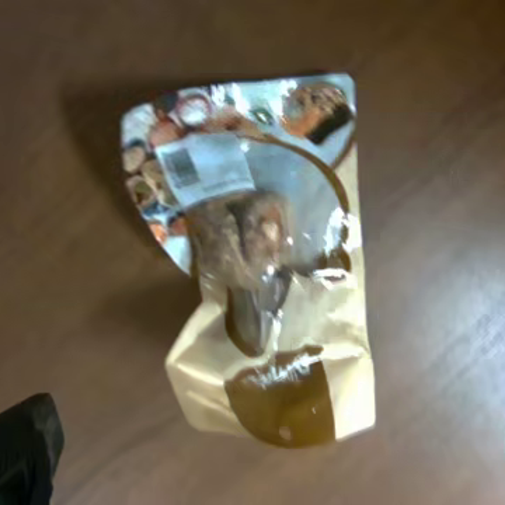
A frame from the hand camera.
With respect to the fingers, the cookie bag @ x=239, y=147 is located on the left.
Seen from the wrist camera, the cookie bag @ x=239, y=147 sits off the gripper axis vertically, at 1.5 cm up.
